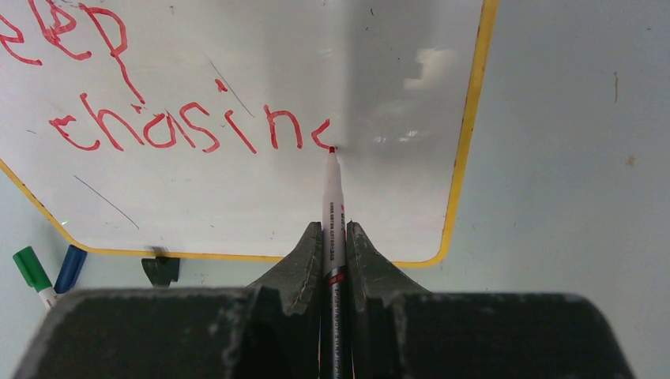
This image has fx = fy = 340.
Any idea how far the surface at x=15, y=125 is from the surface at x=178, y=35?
0.133 metres.
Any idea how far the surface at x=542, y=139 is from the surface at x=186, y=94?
0.252 metres.
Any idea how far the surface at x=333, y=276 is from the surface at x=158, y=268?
0.213 metres.
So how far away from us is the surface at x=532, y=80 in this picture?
0.267 metres.
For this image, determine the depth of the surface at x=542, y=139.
0.260 metres.
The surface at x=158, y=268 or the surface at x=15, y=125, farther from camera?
The surface at x=158, y=268.
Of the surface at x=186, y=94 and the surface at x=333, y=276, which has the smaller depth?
The surface at x=333, y=276.
